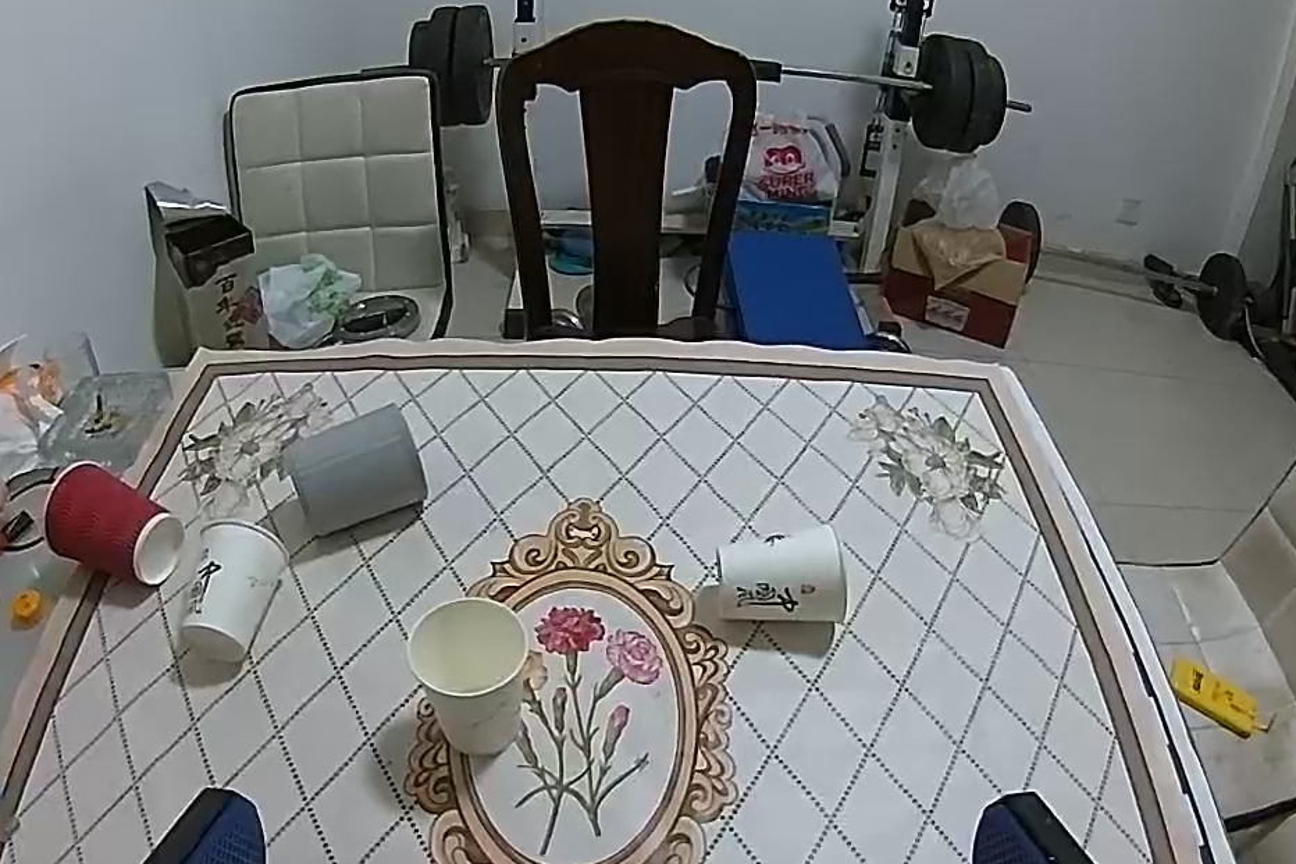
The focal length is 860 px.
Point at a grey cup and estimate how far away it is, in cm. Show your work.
Position in the image: (355, 476)
Opposite edges: (295, 492), (418, 454)
Apparent size = √((418 - 295)² + (492 - 454)²) = 129 px
True size ≈ 10.3 cm
Depth = focal length · true size / apparent size = 860 · 10.3 / 129 = 68.7 cm
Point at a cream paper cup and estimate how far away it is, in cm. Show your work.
Position in the image: (470, 676)
Opposite edges: (443, 604), (515, 736)
Apparent size = √((515 - 443)² + (736 - 604)²) = 150 px
True size ≈ 9.5 cm
Depth = focal length · true size / apparent size = 860 · 9.5 / 150 = 54.5 cm
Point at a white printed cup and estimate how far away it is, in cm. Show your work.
Position in the image: (780, 576)
Opposite edges: (718, 575), (846, 575)
Apparent size = 846 - 718 = 128 px
True size ≈ 9.1 cm
Depth = focal length · true size / apparent size = 860 · 9.1 / 128 = 61.1 cm
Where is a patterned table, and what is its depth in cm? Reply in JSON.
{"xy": [830, 861], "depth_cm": 50.6}
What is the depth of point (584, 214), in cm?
244.3
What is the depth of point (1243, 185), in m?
2.26
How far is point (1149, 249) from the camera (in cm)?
252.6
